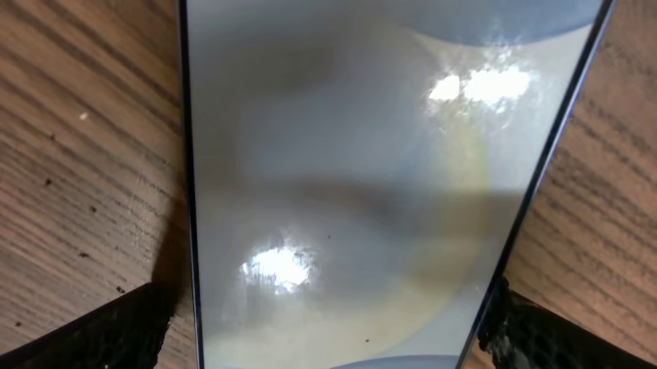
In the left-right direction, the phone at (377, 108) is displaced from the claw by one centimetre to the right.
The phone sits seven centimetres from the camera.
